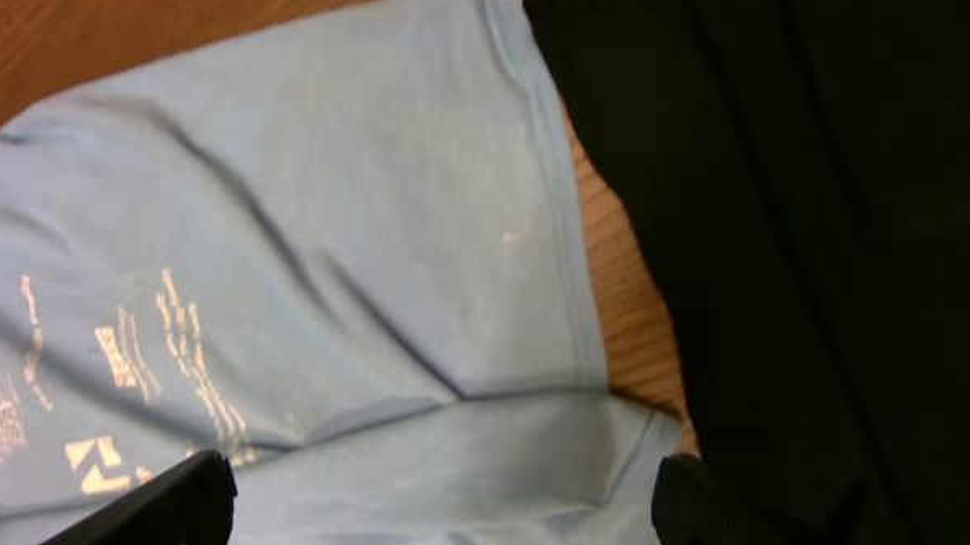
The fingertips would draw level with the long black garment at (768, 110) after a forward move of 156 mm.
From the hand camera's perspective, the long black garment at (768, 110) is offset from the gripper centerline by 48 mm up.
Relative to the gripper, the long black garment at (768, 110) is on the right.
